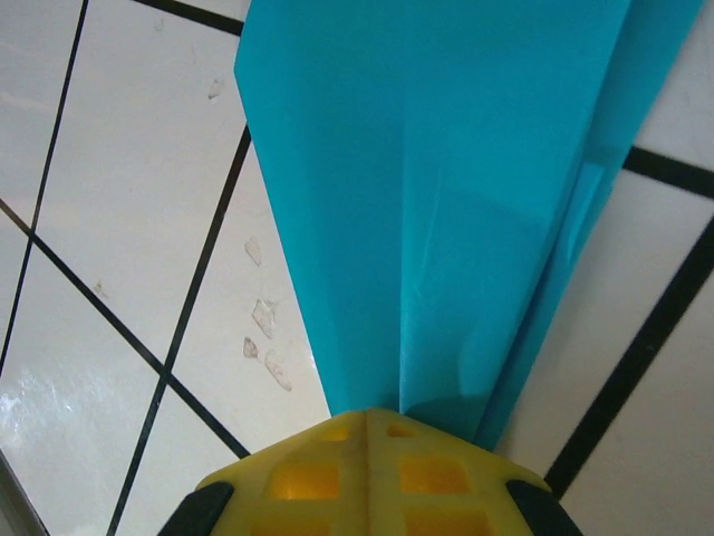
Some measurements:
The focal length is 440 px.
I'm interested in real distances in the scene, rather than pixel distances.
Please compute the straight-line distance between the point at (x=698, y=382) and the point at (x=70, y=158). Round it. about 20 centimeters
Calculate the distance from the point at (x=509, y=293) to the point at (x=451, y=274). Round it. about 1 centimeter
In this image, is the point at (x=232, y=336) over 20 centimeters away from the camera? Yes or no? no
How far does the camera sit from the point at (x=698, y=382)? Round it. about 7 centimeters
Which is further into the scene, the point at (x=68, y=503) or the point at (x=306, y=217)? the point at (x=68, y=503)
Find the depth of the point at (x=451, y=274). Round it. about 8 centimeters
